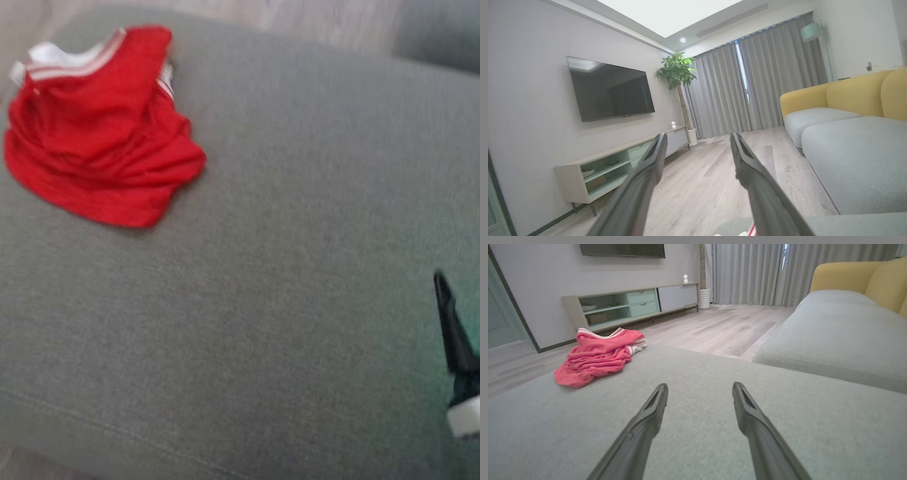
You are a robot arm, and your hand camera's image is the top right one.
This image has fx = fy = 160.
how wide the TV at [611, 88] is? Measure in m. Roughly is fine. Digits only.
0.7
